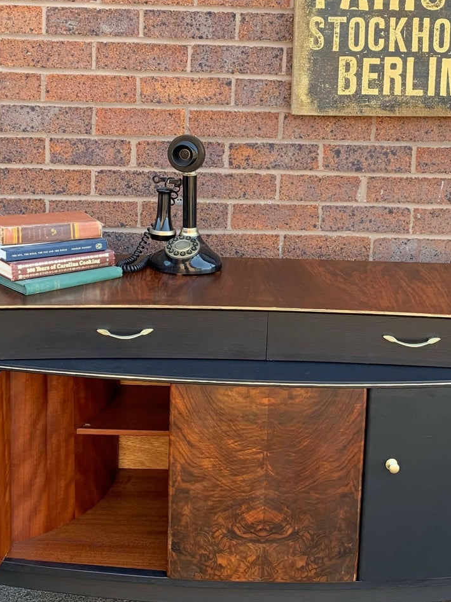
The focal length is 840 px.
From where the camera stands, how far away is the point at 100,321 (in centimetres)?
203

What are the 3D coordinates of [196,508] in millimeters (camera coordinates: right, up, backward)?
(-72, -490, -2082)

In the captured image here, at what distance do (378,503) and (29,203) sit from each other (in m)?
1.32

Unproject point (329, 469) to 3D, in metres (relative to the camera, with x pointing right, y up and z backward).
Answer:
(0.24, -0.39, -2.07)

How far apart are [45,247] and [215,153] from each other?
66cm

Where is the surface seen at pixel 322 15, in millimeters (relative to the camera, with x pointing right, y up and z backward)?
(287, 838, -2424)

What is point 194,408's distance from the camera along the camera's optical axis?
79.9 inches

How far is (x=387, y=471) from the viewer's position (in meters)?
2.09

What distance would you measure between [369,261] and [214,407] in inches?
32.0

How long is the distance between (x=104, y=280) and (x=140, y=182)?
0.46m

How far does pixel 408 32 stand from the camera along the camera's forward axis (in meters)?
2.45

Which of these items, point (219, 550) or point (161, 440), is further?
point (161, 440)

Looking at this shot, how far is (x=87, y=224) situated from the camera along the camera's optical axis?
222 cm

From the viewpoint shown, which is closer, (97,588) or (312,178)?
(97,588)

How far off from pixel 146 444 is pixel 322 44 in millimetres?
1335

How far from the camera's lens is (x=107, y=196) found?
2553mm

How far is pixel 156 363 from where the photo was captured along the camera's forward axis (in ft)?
6.71

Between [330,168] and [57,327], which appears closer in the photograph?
[57,327]

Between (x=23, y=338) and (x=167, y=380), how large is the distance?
1.19ft

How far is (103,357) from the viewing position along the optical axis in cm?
205

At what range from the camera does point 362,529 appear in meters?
2.12
